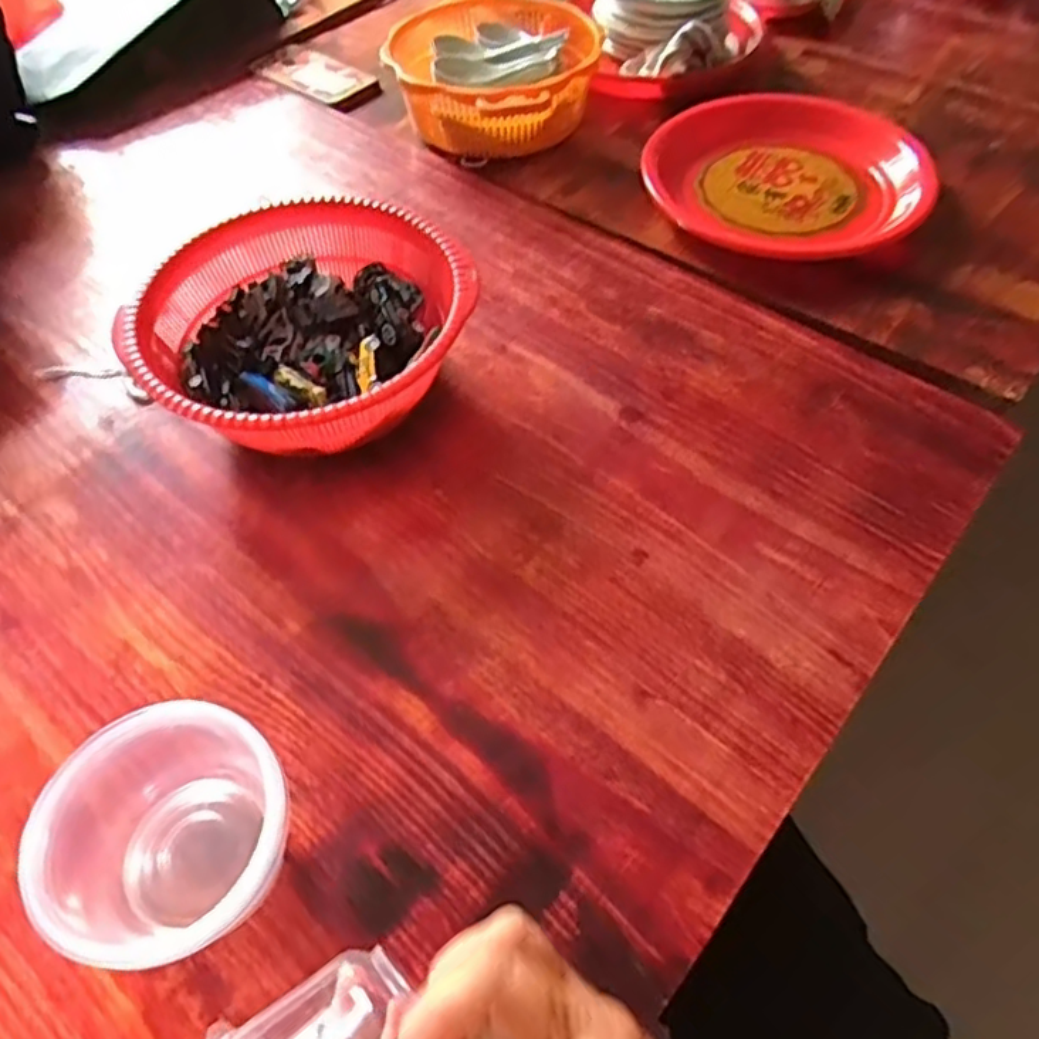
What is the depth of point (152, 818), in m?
0.36
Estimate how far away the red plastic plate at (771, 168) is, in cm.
73.6
